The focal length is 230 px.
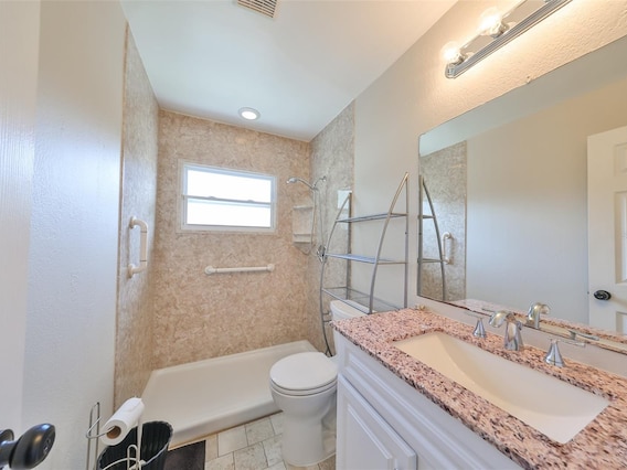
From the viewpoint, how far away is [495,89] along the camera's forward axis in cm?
96

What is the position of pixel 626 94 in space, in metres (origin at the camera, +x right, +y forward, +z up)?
(0.88, 0.67, 0.40)

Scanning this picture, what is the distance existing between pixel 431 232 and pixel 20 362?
1.39 meters

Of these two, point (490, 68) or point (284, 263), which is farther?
point (284, 263)

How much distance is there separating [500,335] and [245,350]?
6.73ft

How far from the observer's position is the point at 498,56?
0.95m

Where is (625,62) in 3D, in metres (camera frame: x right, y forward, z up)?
(0.88, 0.68, 0.49)

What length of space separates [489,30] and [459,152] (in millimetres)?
440

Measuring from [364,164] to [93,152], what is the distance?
4.81 ft

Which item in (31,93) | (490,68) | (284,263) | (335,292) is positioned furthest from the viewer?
(284,263)

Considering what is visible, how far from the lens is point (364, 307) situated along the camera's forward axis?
1.48 metres

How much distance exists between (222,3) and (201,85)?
0.66 metres

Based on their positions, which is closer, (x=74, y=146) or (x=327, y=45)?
(x=74, y=146)

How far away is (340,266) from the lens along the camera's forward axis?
1942mm

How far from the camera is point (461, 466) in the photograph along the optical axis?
519mm

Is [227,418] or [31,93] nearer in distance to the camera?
[31,93]

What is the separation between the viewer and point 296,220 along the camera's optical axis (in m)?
2.42

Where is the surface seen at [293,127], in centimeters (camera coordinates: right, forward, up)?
(-20, 219, 102)

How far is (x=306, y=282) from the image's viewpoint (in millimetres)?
2464

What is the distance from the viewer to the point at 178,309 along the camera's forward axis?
1.99 meters

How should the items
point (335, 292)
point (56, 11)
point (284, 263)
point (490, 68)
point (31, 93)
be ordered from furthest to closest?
1. point (284, 263)
2. point (335, 292)
3. point (490, 68)
4. point (56, 11)
5. point (31, 93)

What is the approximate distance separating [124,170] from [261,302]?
1.57m

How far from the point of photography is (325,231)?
2.17 metres
